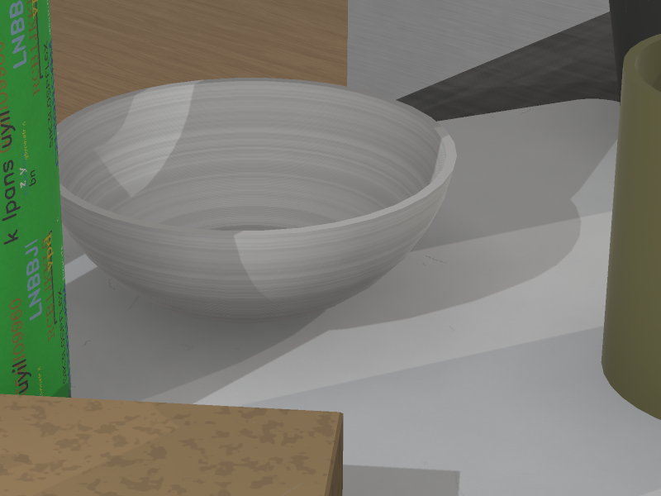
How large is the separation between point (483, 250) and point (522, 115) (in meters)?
0.119

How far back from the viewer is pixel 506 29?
2177mm

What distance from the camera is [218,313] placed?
538 millimetres

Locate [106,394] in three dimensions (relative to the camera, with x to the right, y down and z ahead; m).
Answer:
(-0.059, 0.039, 0.519)

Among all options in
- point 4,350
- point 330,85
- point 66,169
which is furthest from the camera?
point 330,85

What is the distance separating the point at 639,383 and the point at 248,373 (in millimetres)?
105

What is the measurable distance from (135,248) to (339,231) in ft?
0.179

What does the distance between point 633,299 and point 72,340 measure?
0.514ft

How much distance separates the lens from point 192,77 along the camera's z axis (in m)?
3.349

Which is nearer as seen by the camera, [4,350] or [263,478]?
[263,478]

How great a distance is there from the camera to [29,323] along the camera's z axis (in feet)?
1.505

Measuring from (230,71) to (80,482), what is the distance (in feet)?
9.784

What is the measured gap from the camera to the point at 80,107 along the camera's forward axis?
10.548 feet

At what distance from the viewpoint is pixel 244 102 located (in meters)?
0.616

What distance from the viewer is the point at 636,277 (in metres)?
0.503

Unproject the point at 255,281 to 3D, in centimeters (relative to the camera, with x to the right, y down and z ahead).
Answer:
(-2.0, 0.9, 52.0)

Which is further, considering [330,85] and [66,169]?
[330,85]

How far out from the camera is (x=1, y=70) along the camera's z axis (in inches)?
16.91

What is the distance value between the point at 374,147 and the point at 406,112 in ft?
0.055

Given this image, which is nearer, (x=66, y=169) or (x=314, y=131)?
(x=66, y=169)

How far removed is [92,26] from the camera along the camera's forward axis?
3595 mm

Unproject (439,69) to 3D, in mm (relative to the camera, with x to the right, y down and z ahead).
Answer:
(126, -207, 2260)

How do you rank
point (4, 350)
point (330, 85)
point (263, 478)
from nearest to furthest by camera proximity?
point (263, 478), point (4, 350), point (330, 85)
